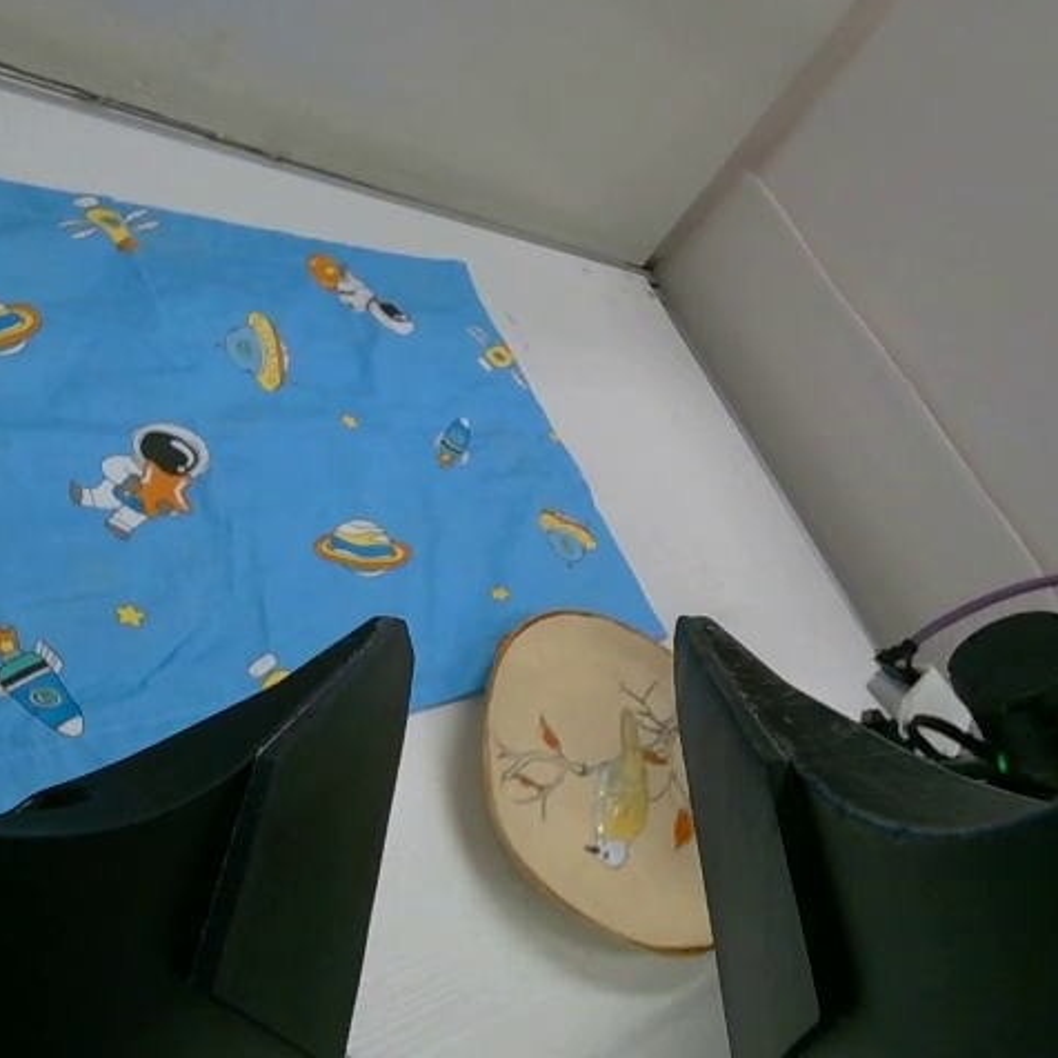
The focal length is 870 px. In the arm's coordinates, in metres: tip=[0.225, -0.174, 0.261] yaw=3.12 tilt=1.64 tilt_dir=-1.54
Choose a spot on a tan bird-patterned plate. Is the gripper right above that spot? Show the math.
Tan bird-patterned plate: at (587, 785)
Going straight down, the gripper lands at: (126, 1003)
Offset right in the image ≈ 0.199 m
Offset up in the image ≈ 0.141 m
Image right, in the arm's axes = (cos(yaw), sin(yaw)) = (cos(3.12), sin(3.12)) = (-1.000, 0.022)
Image up, in the arm's axes = (-sin(yaw), cos(yaw)) = (-0.022, -1.000)
Move = offset right × image right + offset up × image up = 0.199 × (-1.000, 0.022) + 0.141 × (-0.022, -1.000) = (-0.202, -0.137) m
Target = tip + move = (0.225, -0.174) + (-0.202, -0.137) = (0.023, -0.311) m
Length of the move = √((-0.202)² + (-0.137)²) = 0.244 m
Lined up (within 0.02 m)? 0.244 ≥ 0.02, so no
